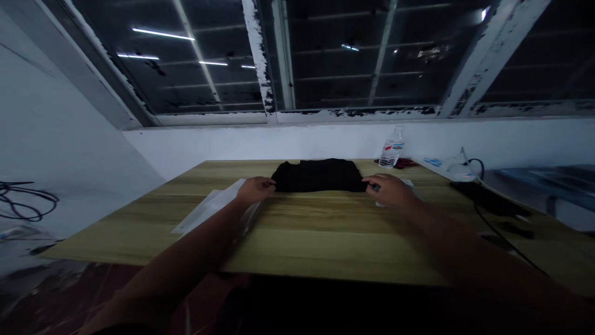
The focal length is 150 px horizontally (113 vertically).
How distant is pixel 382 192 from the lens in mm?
385

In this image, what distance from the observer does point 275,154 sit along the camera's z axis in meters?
0.76

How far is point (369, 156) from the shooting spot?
790mm

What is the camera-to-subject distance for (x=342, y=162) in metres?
0.66

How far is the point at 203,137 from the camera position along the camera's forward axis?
0.79 metres

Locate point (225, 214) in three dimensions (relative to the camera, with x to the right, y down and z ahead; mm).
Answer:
(-191, 153, 367)

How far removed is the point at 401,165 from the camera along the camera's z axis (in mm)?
677

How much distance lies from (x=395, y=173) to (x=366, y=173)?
12.0 cm

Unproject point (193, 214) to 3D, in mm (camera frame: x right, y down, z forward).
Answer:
(-322, 182, 442)

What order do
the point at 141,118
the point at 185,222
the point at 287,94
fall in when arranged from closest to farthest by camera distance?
1. the point at 185,222
2. the point at 287,94
3. the point at 141,118

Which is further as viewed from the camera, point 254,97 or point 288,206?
point 254,97

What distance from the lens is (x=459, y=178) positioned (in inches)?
21.94

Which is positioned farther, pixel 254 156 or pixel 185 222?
pixel 254 156

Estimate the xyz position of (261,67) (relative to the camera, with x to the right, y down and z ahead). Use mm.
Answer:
(-165, -527, 598)

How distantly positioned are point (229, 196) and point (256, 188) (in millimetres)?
155

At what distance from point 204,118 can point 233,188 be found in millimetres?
622

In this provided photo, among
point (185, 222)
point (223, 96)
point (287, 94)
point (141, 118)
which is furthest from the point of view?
point (141, 118)

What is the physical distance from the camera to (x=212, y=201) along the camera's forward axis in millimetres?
477

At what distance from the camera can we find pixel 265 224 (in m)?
0.39

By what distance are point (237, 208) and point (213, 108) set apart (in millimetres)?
786

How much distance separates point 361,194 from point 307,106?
1.862ft

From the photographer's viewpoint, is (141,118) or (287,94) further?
(141,118)

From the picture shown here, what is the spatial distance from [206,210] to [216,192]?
10.1 centimetres
